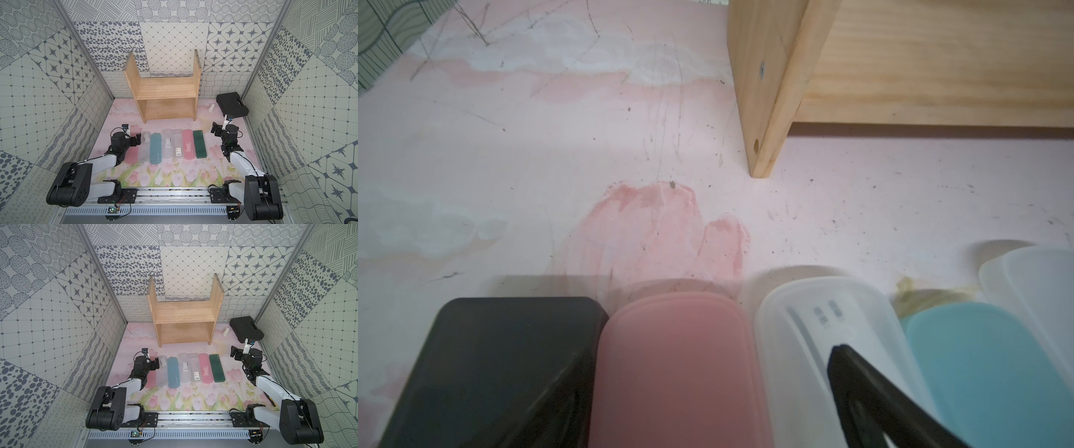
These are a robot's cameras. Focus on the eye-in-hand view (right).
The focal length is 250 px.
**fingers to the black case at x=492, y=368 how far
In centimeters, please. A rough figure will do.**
9 centimeters

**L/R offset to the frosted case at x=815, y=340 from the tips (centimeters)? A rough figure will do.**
Right: 5 centimeters

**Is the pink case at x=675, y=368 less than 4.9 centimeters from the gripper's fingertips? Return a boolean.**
True

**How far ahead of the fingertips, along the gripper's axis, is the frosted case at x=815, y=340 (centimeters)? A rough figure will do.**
2 centimeters

